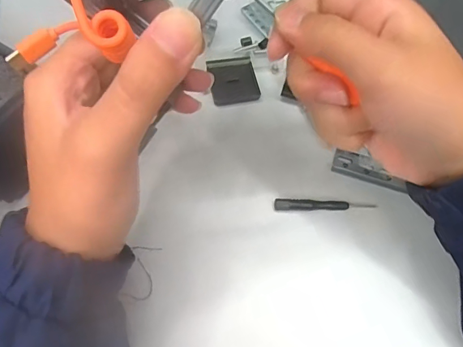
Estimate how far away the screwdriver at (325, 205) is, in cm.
28.7
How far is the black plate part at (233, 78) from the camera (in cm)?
32.9
